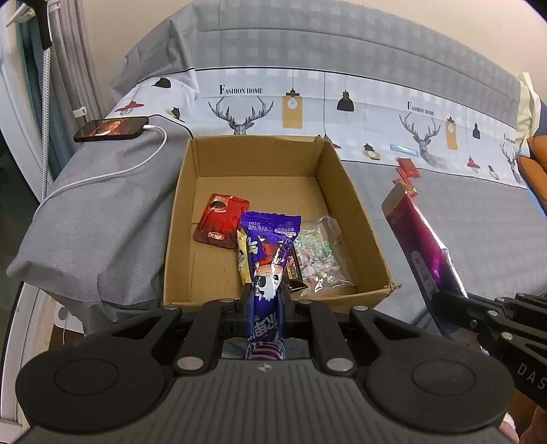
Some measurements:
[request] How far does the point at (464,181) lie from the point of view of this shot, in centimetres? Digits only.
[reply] 66.8
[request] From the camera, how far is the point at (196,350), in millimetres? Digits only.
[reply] 64
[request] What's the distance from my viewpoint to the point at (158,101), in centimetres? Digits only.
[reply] 51.2
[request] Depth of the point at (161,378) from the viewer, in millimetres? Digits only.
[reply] 51
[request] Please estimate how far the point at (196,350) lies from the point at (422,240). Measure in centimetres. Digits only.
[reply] 15.9
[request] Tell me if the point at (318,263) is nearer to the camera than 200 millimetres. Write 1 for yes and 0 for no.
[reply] 0
